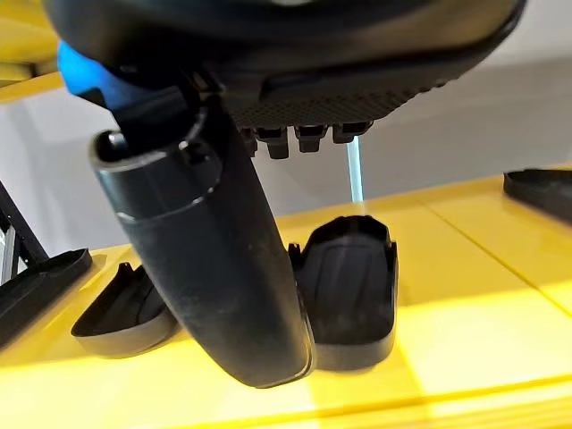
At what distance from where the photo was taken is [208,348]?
0.073 metres

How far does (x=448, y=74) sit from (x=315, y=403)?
0.243 meters

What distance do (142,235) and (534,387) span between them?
11.60 inches

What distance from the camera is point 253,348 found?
7.3cm

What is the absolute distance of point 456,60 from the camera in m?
0.054

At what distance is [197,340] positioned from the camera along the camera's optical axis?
0.236ft

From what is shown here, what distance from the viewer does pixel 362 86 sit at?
61 mm

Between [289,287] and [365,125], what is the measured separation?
0.064 meters

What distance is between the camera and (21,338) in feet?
1.282

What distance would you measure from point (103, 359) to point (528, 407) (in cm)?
40.9

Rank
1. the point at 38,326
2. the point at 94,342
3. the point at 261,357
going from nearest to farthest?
the point at 261,357 < the point at 94,342 < the point at 38,326

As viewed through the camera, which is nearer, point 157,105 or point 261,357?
point 157,105

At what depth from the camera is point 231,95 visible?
6.1cm

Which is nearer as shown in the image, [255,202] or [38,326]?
[255,202]

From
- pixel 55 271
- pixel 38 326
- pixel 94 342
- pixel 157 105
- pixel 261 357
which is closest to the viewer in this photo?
pixel 157 105

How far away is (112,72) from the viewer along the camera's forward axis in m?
0.052

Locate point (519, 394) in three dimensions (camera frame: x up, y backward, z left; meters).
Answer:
(-0.132, -0.203, -0.178)

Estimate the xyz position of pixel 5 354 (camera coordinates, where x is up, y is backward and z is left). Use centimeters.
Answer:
(-18.5, -36.4, 38.6)

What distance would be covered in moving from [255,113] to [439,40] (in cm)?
4.4

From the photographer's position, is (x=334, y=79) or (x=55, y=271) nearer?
(x=334, y=79)

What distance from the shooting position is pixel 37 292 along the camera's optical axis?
44.0 cm

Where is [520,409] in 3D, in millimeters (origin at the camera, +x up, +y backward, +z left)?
(-139, -195, -172)

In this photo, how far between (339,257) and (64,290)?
48.5 centimetres
